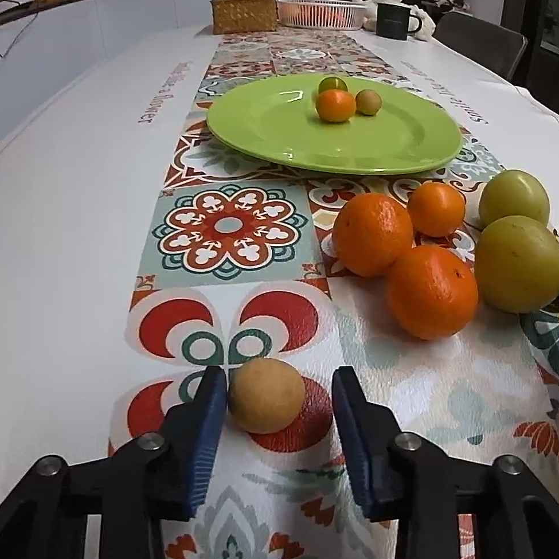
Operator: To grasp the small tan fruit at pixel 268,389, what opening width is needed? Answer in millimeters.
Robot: 26 mm
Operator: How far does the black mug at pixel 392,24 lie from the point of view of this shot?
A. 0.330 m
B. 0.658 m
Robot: B
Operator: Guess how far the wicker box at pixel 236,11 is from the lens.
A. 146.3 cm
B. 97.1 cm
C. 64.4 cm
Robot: C
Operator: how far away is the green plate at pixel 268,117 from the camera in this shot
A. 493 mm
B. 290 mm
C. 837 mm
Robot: B
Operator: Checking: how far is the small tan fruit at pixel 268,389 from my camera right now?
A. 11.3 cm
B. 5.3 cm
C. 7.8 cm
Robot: A
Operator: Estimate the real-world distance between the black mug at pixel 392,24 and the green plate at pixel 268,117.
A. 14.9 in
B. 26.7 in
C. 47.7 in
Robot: B
